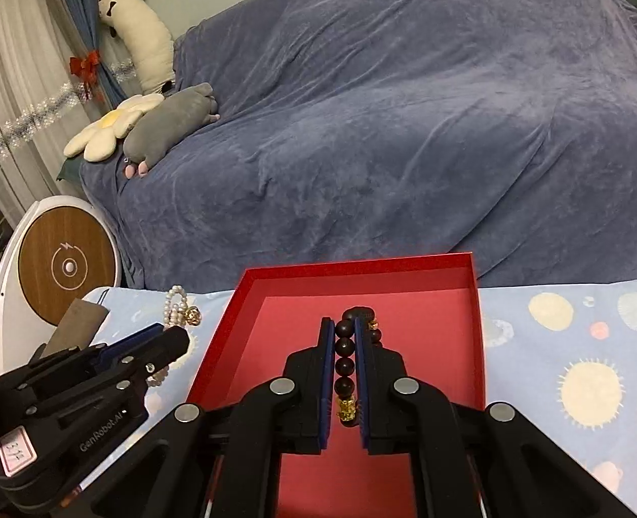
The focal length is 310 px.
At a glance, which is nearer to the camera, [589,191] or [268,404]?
[268,404]

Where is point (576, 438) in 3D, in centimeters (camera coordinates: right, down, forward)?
(19.3, 14.4, 14.6)

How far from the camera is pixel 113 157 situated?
3.307ft

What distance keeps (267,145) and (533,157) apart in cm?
64.7

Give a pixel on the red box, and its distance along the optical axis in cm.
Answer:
(419, 321), 27.8 cm

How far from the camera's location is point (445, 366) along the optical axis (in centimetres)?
23.8

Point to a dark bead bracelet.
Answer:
(344, 366)

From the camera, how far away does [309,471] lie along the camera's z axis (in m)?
0.213

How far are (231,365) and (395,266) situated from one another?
0.639 ft

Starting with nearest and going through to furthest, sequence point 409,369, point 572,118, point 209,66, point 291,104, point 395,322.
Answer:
point 409,369 < point 395,322 < point 572,118 < point 291,104 < point 209,66

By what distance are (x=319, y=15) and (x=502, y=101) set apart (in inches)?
28.09

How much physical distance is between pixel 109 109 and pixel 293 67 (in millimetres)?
1072

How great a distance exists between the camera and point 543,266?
0.597 m

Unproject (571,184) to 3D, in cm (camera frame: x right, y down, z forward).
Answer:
(54.5, -15.6, 49.7)

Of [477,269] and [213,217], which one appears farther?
[213,217]

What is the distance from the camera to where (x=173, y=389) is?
12.27 inches

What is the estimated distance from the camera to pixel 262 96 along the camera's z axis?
3.394 ft

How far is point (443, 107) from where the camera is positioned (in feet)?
1.961

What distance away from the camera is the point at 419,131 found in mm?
596
